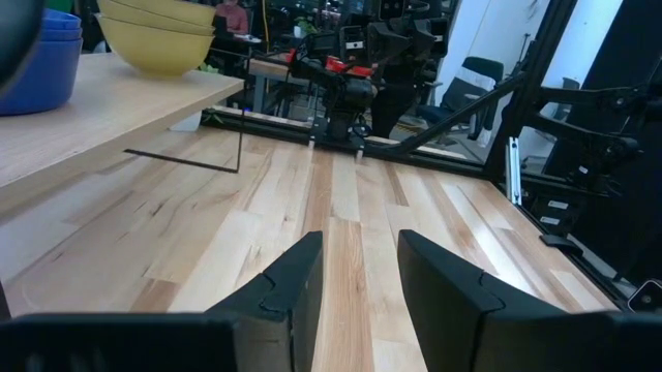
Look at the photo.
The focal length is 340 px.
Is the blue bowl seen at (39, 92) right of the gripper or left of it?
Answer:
The answer is left.
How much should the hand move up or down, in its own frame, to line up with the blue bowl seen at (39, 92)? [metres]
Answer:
Shift 0.041 m up.
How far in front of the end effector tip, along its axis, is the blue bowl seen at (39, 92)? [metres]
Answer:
Around 0.126 m to go.
